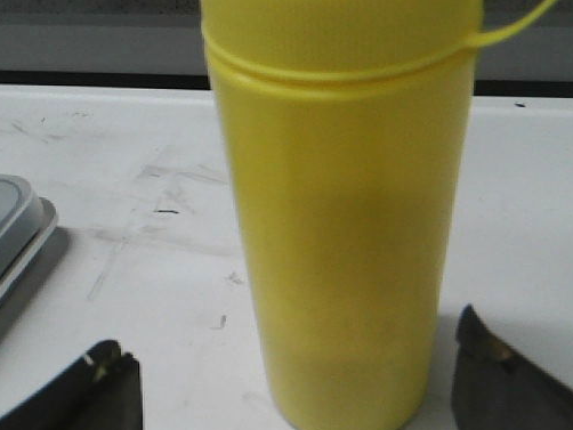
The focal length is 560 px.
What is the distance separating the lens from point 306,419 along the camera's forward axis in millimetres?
195

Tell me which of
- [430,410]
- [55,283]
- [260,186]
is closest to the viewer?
[260,186]

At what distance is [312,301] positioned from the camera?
15.2 cm

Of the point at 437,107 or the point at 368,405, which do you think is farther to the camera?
the point at 368,405

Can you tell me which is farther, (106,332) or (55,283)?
(55,283)

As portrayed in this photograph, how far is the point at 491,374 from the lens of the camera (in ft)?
0.31

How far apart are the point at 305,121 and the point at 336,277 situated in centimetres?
4.7

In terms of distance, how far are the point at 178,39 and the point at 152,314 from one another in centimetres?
21.3

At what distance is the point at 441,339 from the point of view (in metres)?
0.23

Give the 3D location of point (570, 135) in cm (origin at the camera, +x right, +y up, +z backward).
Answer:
(16.4, 4.6, -33.1)

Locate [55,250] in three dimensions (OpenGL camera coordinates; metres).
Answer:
(-0.119, -0.018, -0.290)

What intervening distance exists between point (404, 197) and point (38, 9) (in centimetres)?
34.8

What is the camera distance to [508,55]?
35.5 centimetres

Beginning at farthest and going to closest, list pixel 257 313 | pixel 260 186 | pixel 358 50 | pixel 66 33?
1. pixel 66 33
2. pixel 257 313
3. pixel 260 186
4. pixel 358 50

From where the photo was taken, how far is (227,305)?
25.4 cm

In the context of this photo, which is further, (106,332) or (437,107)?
(106,332)

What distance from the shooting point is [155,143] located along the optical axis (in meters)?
0.36

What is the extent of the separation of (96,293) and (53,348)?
0.106ft

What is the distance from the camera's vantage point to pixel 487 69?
1.195 ft

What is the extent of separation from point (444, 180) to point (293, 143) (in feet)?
0.14

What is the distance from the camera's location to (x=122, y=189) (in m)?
0.33

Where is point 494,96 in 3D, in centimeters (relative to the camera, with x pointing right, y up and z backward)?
(13.8, 7.9, -37.8)
